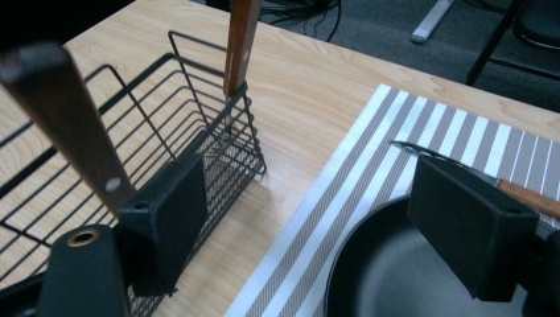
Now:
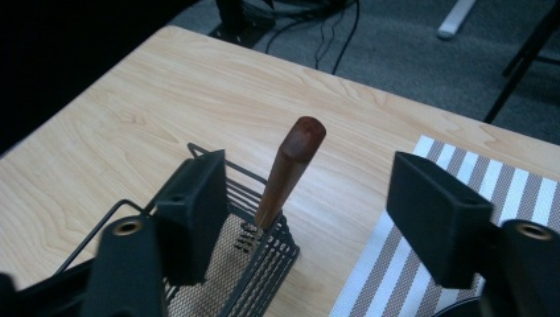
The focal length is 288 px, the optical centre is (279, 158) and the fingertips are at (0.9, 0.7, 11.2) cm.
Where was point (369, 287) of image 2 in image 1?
[326, 197]
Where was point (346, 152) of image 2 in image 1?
[314, 95]
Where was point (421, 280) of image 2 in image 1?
[372, 191]
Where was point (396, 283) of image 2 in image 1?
[350, 193]
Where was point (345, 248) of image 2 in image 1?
[307, 169]
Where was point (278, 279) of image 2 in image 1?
[241, 189]
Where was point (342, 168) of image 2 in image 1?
[310, 107]
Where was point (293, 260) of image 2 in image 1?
[260, 177]
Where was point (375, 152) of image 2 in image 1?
[339, 96]
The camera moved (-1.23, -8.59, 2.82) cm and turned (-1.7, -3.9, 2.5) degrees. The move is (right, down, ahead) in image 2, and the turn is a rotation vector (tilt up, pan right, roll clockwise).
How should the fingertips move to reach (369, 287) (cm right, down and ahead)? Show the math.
Same point in image 1: (326, 197)
Lens distortion: small
Corrected for the turn = (326, 197) rotated by (1.7, 3.9, -2.5) degrees = (348, 186)
Shift in y = 186 - 287 = -101 px
Pixels from centre = 186 - 158 = 28 px
Depth = (focal length * move down - pixels from centre * move ahead) / shift = (288 * (-8.59) - 28 * 2.82) / (-101) = (-2473.92 - 78.96) / (-101) = -2552.88 / (-101) = 25.3 cm
Right of the camera = (x - centre x) * depth / focal length = (369 - 279) * 25.3 / 288 = 7.9 cm
Down from the camera = (y - centre y) * depth / focal length = (287 - 158) * 25.3 / 288 = 11.3 cm
Offset = (right, down, depth) - fingertips = (7.9, 11.3, 25.3) - (0.9, 0.7, 11.2) = (7.0, 10.6, 14.1) cm
Would the fingertips close on that exact spot? no
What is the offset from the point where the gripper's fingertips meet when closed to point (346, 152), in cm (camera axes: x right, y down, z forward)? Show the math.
Same point in image 1: (314, 95)
Lens distortion: small
Corrected for the turn = (314, 95) rotated by (1.7, 3.9, -2.5) degrees = (331, 83)
Shift in y = 83 - 152 = -69 px
Pixels from centre = 83 - 158 = -75 px
Depth = (focal length * move down - pixels from centre * move ahead) / shift = (288 * (-8.59) - (-75) * 2.82) / (-69) = (-2473.92 - (-211.5)) / (-69) = -2262.42 / (-69) = 32.8 cm
Right of the camera = (x - centre x) * depth / focal length = (346 - 279) * 32.8 / 288 = 7.6 cm
Down from the camera = (y - centre y) * depth / focal length = (152 - 158) * 32.8 / 288 = -0.7 cm
Offset = (right, down, depth) - fingertips = (7.6, -0.7, 32.8) - (0.9, 0.7, 11.2) = (6.7, -1.4, 21.6) cm
Would the fingertips close on that exact spot? no
